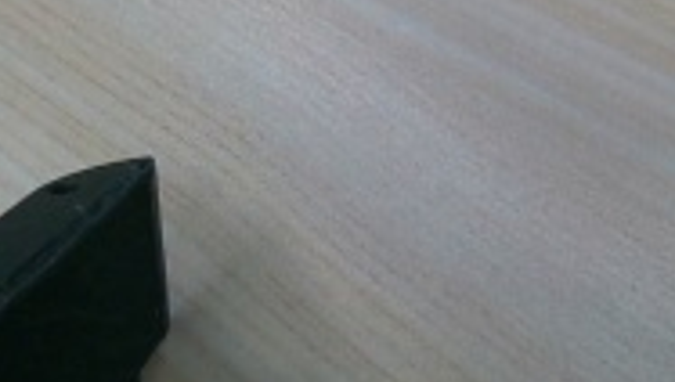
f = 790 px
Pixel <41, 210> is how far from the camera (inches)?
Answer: Somewhere near 2.9 in.
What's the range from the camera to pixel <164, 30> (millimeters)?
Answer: It's about 124 mm away.
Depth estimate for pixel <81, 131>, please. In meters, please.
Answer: Around 0.119 m.
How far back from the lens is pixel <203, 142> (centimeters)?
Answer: Around 11.6 cm.
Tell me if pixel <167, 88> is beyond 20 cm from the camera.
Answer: Nope
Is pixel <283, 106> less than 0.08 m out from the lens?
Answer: Nope
